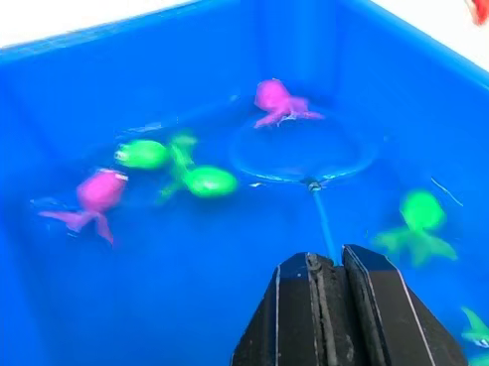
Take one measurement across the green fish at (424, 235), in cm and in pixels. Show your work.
True size ≈ 2.9 cm
Endpoints: (403, 219), (456, 258)
Size in pixels = √((456 - 403)² + (258 - 219)²) = 66 px
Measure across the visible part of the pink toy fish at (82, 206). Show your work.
True size ≈ 2.9 cm
Endpoints: (75, 230), (94, 174)
Size in pixels = √((94 - 75)² + (230 - 174)²) = 59 px
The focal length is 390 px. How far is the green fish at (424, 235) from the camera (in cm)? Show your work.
Depth = focal length · true size / size in pixels = 390 · 2.9 / 66 = 17.1 cm
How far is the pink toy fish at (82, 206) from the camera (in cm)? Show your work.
Depth = focal length · true size / size in pixels = 390 · 2.9 / 59 = 19.2 cm
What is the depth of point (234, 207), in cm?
19.1
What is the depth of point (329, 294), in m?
0.074
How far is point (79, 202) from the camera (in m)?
0.191
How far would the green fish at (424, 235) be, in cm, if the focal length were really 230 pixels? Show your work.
Depth = focal length · true size / size in pixels = 230 · 2.9 / 66 = 10.1 cm
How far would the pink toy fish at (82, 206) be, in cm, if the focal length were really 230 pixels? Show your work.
Depth = focal length · true size / size in pixels = 230 · 2.9 / 59 = 11.3 cm
